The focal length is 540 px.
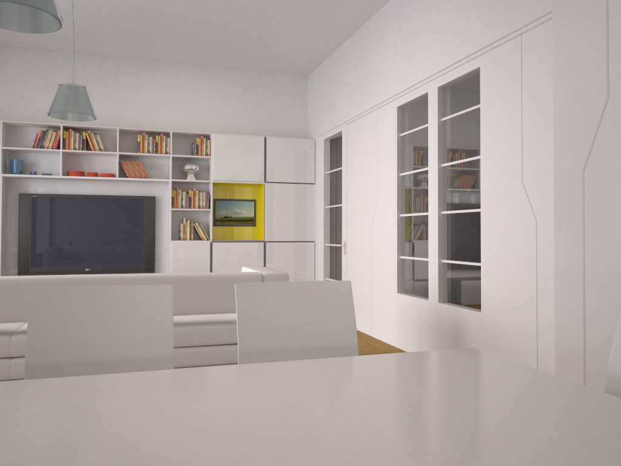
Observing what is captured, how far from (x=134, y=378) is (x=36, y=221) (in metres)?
6.16

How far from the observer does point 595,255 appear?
110 inches

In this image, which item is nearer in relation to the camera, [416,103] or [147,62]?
[416,103]

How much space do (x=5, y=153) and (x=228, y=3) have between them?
348 centimetres

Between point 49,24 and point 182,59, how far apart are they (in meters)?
4.51

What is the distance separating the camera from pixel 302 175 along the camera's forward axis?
25.2 feet

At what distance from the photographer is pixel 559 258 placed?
304 cm

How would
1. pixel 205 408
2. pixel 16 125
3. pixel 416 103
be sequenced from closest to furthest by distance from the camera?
pixel 205 408
pixel 416 103
pixel 16 125

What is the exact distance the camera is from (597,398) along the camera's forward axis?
1.30m

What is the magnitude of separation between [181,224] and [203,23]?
2587mm

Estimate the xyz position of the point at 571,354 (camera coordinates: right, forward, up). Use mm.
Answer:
(1431, 2947, -725)

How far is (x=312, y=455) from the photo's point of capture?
958 millimetres

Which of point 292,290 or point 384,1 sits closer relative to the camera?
point 292,290

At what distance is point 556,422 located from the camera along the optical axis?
1134 millimetres

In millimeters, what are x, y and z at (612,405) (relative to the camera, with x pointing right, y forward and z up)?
(697, 1243, -425)

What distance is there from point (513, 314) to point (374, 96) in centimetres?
303

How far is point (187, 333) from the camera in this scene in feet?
11.3

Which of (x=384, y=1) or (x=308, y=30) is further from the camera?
(x=308, y=30)

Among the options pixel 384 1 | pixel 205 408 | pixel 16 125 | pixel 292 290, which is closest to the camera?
pixel 205 408

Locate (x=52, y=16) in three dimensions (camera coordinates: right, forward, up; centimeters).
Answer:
(-144, 300, 115)

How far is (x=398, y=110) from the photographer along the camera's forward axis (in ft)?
17.5

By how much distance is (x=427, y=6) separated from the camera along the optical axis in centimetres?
477

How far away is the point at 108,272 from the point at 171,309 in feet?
18.4
